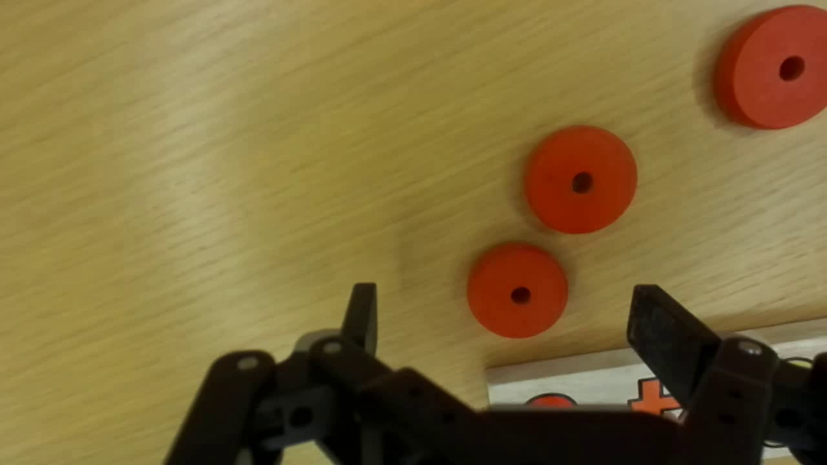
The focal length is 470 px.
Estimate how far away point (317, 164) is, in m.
0.168
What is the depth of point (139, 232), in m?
0.177
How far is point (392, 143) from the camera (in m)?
0.165
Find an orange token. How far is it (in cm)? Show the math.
Location: (581, 175)
Edges: (525, 179), (636, 179)
Size in pixels = 636 - 525 = 111 px
Actual size ≈ 3.6 cm
Depth = focal length × actual size / size in pixels = 470 × 3.6 / 111 = 15.2 cm
